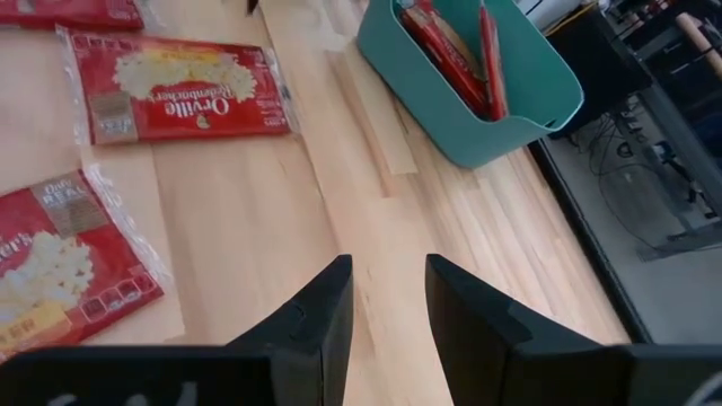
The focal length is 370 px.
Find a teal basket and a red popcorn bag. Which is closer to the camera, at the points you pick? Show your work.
Teal basket: at (472, 140), depth ≈ 42.0 cm
Red popcorn bag: at (166, 89), depth ≈ 30.4 cm
Depths: 30.4 < 42.0
Answer: red popcorn bag
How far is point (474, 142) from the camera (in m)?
0.422
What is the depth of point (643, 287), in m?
2.184
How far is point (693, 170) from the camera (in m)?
2.153
